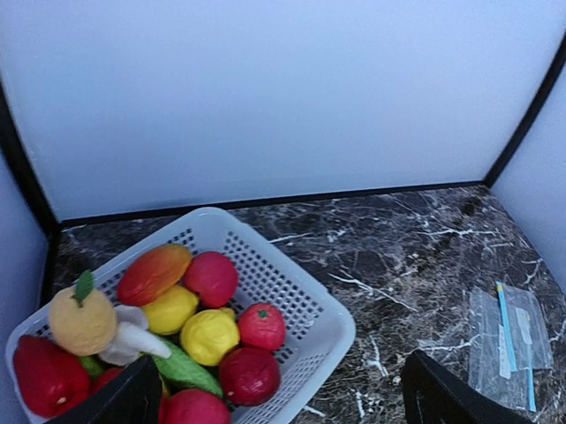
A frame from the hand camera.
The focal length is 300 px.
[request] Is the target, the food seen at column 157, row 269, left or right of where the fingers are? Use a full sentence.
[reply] Relative to the gripper, the food seen at column 157, row 269 is on the left.
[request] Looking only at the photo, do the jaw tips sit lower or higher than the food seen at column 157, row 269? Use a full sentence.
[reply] In the photo, the jaw tips appear lower than the food seen at column 157, row 269.
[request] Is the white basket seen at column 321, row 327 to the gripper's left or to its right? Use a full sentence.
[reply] In the photo, the white basket seen at column 321, row 327 is found to the right of the gripper.
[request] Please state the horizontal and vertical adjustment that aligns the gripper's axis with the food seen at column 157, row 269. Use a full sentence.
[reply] In the tool frame, pointing the fingers straight at the food seen at column 157, row 269 calls for a shift of 139 mm left and 105 mm down.
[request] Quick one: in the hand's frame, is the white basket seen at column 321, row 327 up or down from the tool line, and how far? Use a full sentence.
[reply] For the arm to point straight at the white basket seen at column 321, row 327, its up/down shift in the gripper frame is 183 mm down.
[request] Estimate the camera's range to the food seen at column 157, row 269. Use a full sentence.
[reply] The food seen at column 157, row 269 lies at roughly 328 mm from the camera.
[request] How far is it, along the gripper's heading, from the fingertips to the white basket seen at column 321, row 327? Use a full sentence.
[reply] Ignoring sideways offset, the white basket seen at column 321, row 327 is ahead of the fingertips along the approach axis by 202 mm.
